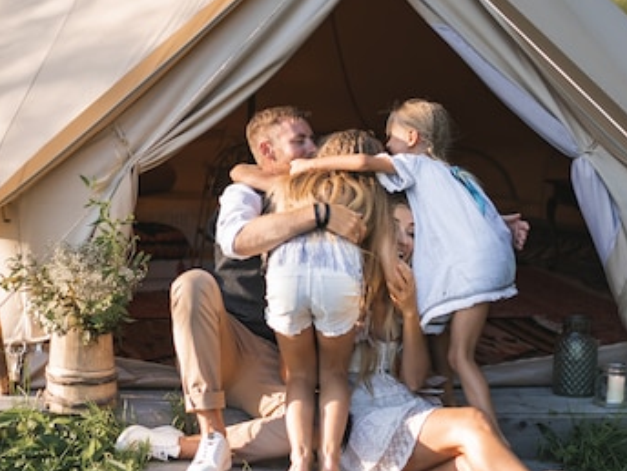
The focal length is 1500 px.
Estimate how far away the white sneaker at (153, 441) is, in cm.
395.9
